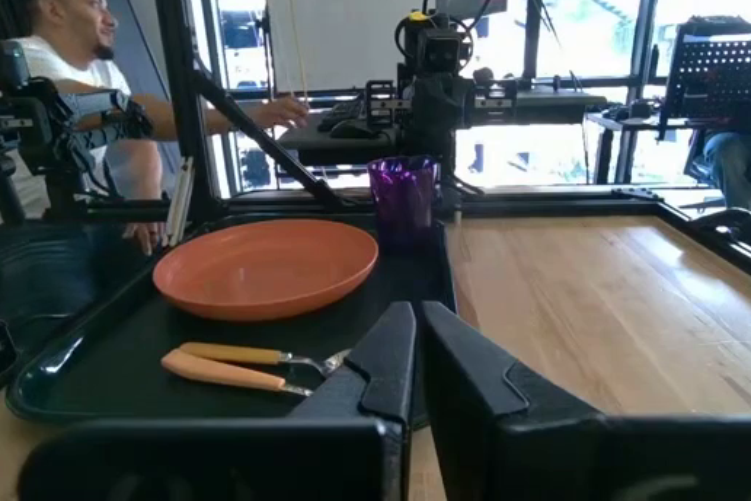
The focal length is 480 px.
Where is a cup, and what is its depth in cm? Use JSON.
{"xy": [403, 175], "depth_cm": 60.8}
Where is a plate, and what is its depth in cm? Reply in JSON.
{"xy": [261, 270], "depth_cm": 58.6}
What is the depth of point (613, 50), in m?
3.351
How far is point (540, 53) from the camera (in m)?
1.596
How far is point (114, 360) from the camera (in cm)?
41.7
